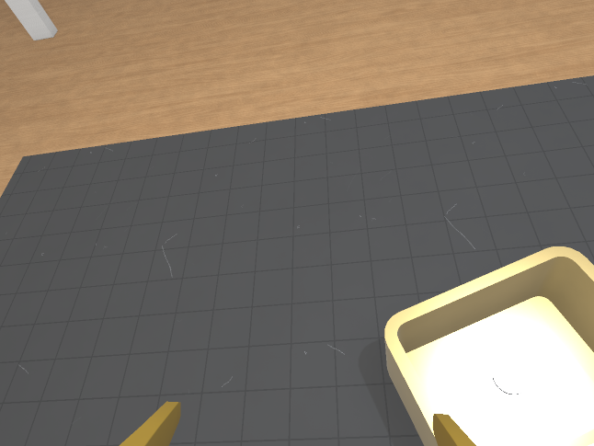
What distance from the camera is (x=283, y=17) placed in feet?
7.155

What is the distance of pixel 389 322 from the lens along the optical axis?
0.891 feet

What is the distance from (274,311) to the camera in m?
0.358

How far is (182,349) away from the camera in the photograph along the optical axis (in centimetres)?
35.3

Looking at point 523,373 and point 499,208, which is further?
point 499,208

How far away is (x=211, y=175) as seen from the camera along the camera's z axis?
0.470 metres

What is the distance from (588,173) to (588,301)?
0.158 metres

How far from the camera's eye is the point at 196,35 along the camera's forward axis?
7.336 feet

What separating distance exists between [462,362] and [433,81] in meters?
1.568

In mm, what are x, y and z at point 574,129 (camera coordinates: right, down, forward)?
(267, -90, 411)

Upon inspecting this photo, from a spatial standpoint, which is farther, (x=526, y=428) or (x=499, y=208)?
(x=499, y=208)

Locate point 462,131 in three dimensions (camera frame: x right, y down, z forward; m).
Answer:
(0.168, -0.093, 0.437)

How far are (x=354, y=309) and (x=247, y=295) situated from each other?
0.303 ft

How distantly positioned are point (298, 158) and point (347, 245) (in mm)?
125

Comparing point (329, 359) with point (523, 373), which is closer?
point (523, 373)

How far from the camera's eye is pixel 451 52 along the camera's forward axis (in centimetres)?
175.4

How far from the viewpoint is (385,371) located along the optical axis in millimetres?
312
